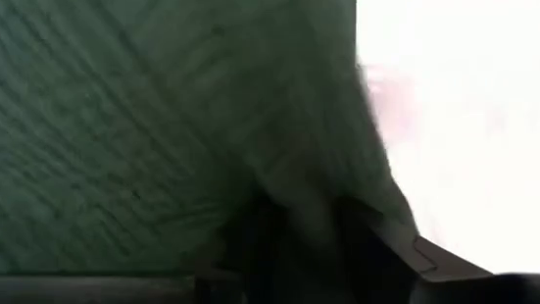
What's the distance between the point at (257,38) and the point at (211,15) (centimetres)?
1.3 centimetres
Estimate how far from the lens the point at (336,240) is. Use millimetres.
102 millimetres
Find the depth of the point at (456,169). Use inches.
4.3 inches
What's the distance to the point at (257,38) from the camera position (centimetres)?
8.5 centimetres
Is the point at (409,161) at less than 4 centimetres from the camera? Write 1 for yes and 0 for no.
0
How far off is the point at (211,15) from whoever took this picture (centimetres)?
8.1 centimetres
